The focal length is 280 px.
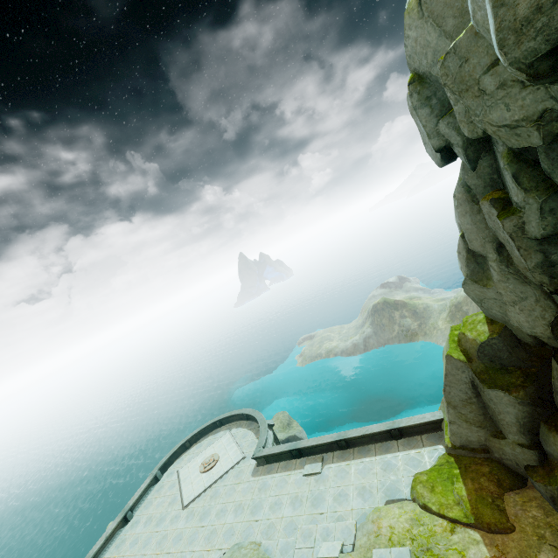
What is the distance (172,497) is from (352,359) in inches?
1505

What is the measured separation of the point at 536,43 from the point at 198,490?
29300 mm

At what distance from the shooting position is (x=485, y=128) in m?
6.46

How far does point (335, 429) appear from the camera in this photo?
39509 millimetres

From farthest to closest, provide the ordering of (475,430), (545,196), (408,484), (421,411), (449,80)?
(421,411) > (408,484) > (475,430) > (545,196) > (449,80)

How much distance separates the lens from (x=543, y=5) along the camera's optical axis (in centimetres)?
325

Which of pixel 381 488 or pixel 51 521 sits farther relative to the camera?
pixel 51 521

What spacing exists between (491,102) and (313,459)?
851 inches

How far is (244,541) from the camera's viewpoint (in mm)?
16438

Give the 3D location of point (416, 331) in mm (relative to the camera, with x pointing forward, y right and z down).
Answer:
(48863, 24061, 9290)

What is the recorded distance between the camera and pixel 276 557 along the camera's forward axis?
14.6 meters

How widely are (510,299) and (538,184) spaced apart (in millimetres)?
5338

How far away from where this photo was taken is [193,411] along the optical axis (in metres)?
79.3

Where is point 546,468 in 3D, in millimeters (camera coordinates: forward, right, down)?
(11709, 11189, 7940)

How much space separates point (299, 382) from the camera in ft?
189

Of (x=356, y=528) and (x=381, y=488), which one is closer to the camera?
(x=356, y=528)

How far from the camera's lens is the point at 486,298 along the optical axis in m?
12.6

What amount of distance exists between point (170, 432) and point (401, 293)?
232 feet

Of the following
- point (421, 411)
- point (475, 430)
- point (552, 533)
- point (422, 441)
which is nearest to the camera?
point (552, 533)

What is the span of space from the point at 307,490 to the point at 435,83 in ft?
72.4

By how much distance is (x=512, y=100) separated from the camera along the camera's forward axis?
18.0ft

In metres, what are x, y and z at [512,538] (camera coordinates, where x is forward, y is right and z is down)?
(10.70, 8.92, 9.94)

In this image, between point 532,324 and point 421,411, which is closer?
point 532,324
